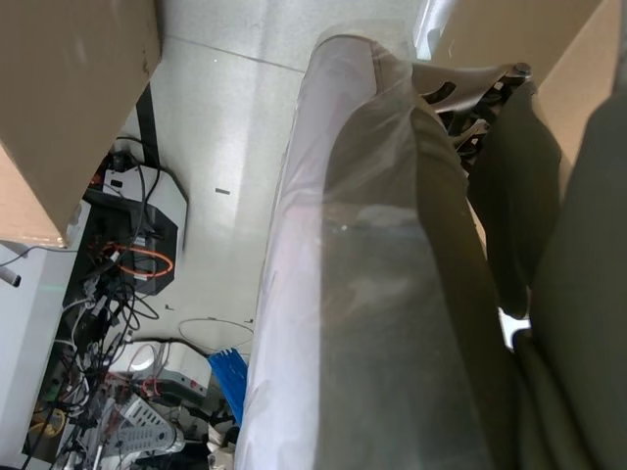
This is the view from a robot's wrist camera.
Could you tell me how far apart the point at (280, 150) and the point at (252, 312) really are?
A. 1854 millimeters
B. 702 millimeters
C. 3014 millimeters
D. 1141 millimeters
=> D
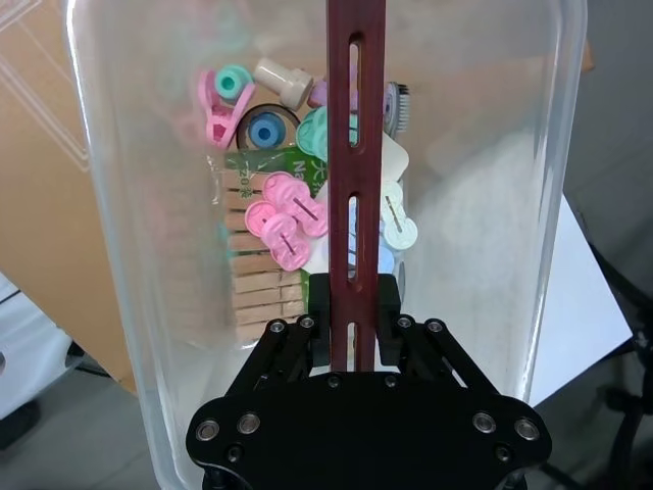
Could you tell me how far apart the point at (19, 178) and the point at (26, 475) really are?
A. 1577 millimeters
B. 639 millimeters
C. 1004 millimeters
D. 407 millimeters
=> C
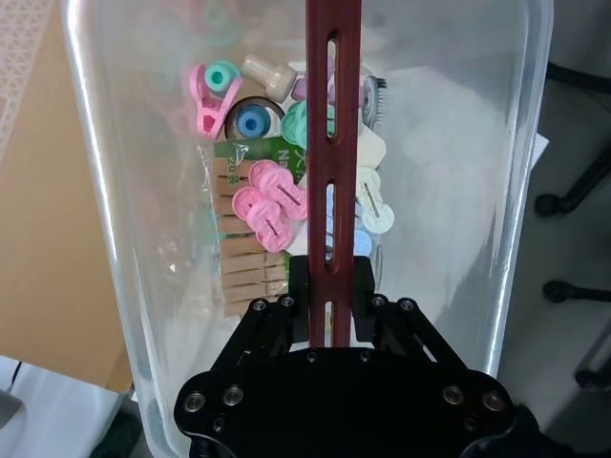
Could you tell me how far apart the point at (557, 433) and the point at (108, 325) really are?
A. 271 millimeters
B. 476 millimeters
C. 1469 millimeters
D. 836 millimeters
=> C
